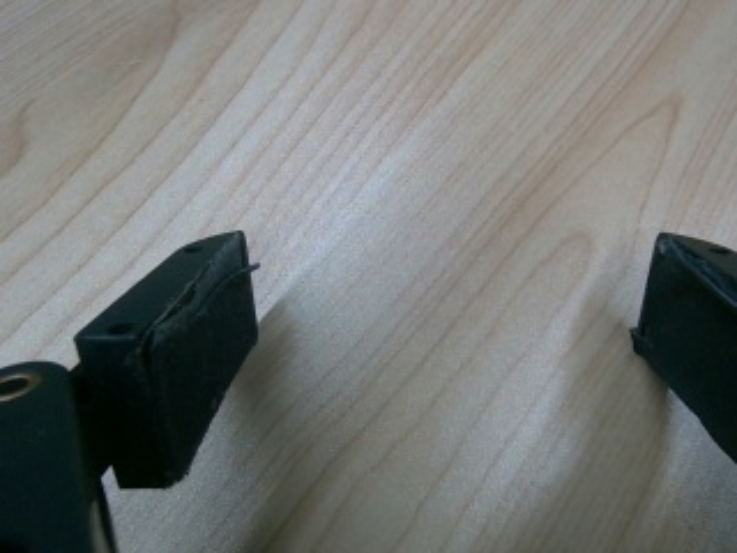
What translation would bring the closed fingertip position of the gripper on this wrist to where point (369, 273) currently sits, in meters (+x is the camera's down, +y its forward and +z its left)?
(-0.003, -0.003, 0.019)

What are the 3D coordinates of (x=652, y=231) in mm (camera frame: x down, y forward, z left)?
(-10, 106, -63)

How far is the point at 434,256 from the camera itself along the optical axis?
0.11 metres

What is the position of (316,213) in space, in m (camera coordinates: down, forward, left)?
(-0.014, 0.114, 0.011)

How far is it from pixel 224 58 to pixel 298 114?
0.094 feet

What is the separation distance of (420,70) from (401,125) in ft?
0.06

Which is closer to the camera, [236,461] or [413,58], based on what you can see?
[236,461]

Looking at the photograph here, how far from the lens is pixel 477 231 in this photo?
0.11 metres

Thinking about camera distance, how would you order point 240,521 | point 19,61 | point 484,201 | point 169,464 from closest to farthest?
point 169,464 < point 240,521 < point 484,201 < point 19,61

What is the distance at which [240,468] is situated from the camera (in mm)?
93

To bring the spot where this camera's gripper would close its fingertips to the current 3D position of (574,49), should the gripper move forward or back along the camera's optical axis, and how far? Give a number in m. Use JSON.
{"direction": "forward", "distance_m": 0.019}

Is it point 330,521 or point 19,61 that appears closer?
point 330,521

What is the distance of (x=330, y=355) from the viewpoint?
101 millimetres

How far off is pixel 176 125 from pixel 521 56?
90 mm

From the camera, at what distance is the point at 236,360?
88mm

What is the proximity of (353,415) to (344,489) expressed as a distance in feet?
0.04

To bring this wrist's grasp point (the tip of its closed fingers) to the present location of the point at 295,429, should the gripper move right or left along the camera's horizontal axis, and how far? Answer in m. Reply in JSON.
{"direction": "left", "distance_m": 0.033}

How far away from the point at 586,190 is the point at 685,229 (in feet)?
0.08

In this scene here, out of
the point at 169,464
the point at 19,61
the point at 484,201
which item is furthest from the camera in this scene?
the point at 19,61

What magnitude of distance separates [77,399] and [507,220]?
8.6cm

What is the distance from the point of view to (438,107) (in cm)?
12.4

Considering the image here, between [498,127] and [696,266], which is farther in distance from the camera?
[498,127]

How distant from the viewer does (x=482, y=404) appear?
94mm

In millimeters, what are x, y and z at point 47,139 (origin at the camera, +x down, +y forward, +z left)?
(-34, 129, 78)

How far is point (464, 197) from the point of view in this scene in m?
0.11

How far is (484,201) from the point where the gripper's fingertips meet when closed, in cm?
2.0

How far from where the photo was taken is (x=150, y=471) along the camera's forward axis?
0.07 metres
